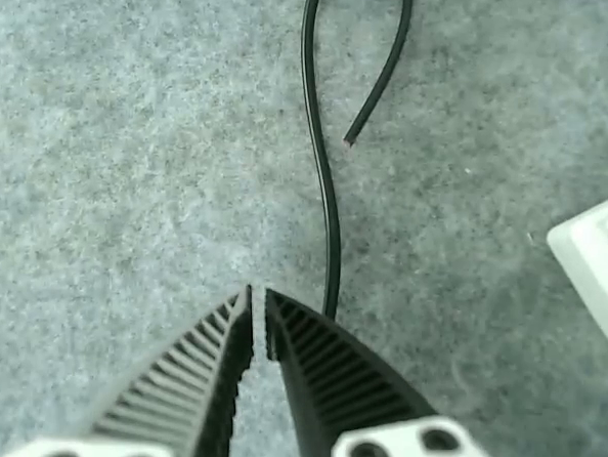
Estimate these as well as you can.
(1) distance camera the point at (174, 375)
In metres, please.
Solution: Roughly 0.091 m.
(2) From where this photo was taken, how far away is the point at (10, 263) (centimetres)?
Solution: Roughly 16.2 cm from the viewpoint.
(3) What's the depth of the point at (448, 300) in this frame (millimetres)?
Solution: 140 mm from the camera.
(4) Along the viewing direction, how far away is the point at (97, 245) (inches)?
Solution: About 6.2 in from the camera.
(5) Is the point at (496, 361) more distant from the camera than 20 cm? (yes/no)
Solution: No
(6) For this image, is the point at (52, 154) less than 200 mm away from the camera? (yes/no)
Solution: Yes
